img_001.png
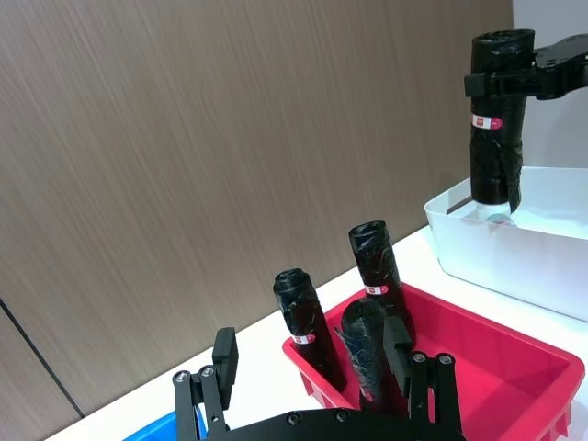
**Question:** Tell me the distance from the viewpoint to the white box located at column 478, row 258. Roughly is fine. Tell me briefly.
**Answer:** 50 cm from the camera.

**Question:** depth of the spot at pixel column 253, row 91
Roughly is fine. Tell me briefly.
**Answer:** Approximately 54 cm.

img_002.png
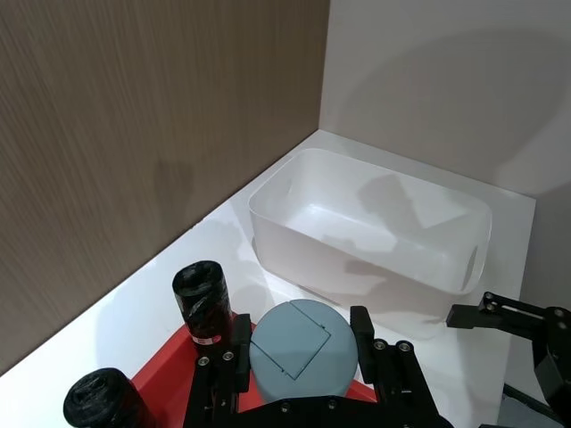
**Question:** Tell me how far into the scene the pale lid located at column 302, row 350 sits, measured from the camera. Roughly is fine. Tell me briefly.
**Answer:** Roughly 16 cm.

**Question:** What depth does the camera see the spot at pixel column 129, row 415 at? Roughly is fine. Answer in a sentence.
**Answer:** I'd say 26 cm.

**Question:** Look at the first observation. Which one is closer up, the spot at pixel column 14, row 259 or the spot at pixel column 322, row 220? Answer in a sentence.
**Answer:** That would be the spot at pixel column 14, row 259.

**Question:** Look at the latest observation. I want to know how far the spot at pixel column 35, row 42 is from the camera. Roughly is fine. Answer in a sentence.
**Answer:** I'd estimate 31 cm.

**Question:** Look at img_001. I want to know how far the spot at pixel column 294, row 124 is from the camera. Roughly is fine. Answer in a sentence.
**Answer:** The depth is 58 cm.

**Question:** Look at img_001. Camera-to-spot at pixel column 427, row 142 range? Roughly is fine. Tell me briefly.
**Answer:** Depth: 71 cm.

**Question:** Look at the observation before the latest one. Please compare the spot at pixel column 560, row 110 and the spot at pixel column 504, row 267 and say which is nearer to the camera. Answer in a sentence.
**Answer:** The closer one is the spot at pixel column 504, row 267.

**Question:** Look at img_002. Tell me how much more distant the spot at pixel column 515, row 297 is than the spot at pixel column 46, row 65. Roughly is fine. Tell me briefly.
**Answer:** Estimated 18 cm.

